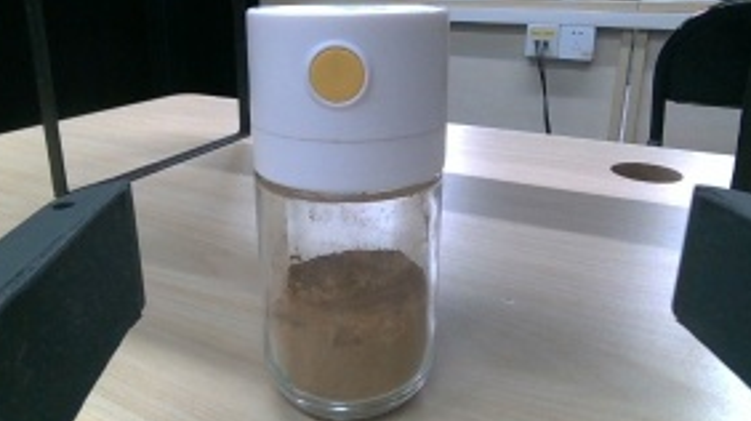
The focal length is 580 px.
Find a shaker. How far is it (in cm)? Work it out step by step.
Location: (347, 209)
Endpoints: (256, 213), (438, 213)
Size in the image = 438 − 256 = 182 px
Actual size ≈ 5.7 cm
Distance from the camera = focal length × actual size / size in the image = 580 × 5.7 / 182 = 18.2 cm
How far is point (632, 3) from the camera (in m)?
1.578
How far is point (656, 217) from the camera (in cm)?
37.0
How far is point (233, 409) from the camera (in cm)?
20.4
